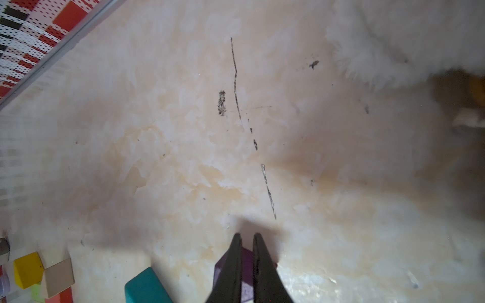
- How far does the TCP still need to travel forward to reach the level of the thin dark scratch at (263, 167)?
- 56 mm forward.
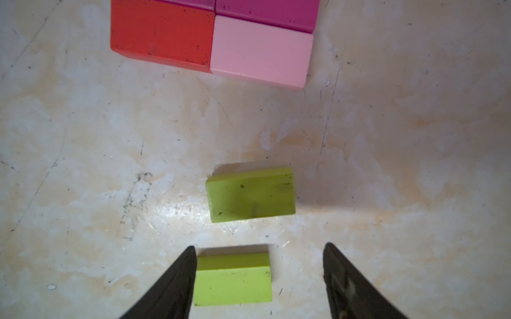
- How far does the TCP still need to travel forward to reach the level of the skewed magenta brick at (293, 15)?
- 68 mm forward.
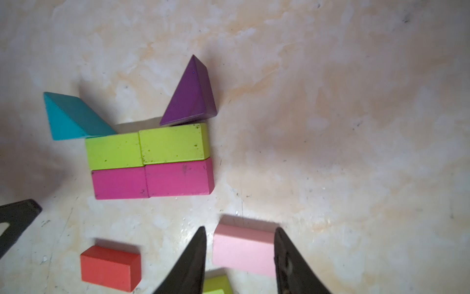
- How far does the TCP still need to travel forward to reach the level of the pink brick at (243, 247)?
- 28 mm forward.
